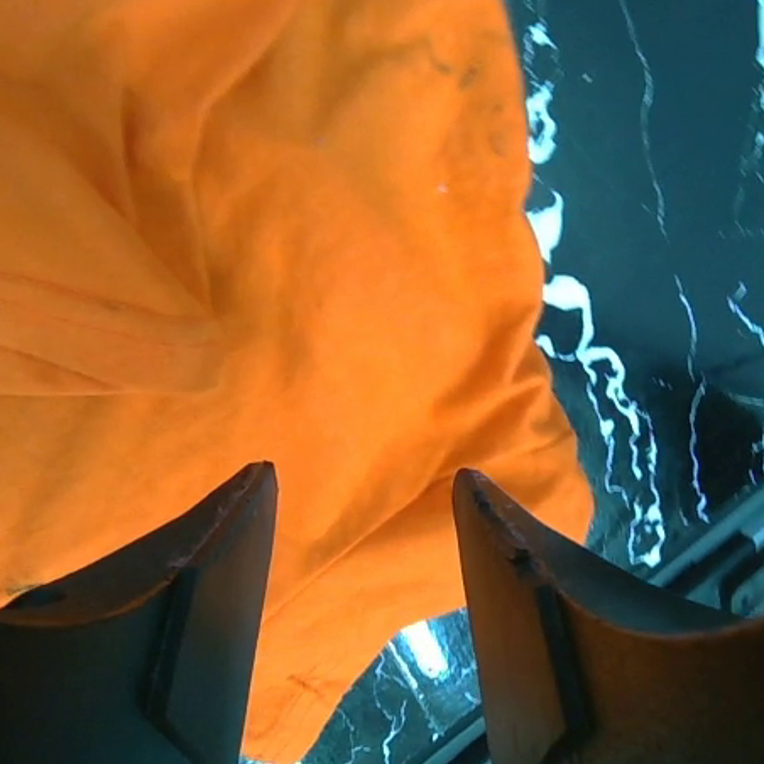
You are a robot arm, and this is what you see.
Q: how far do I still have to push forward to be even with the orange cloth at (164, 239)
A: 5.6 cm
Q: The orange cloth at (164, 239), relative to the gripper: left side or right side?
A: left
